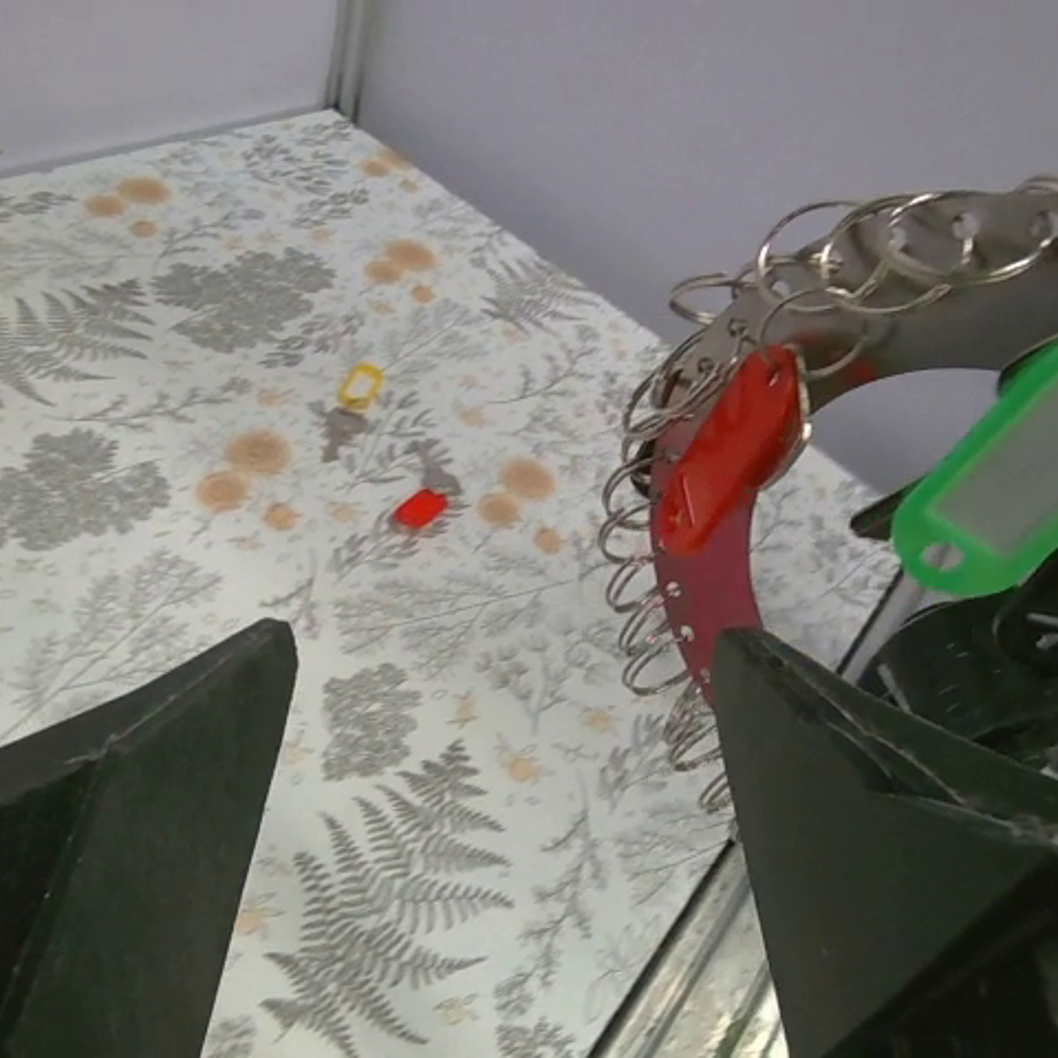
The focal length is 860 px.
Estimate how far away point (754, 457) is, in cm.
15.7
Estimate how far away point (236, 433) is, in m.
0.555
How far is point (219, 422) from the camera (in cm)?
55.6
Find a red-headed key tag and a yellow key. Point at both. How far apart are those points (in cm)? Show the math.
Red-headed key tag: at (748, 439), depth ≈ 15.7 cm
Yellow key: at (362, 386), depth ≈ 61.6 cm
Difference in the image plane ≈ 18.0 cm
Depth difference = 61.6 - 15.7 = 45.9 cm
Distance = sqrt(difference in the image plane^2 + depth difference^2) = sqrt(18.0^2 + 45.9^2) = 49.3 cm
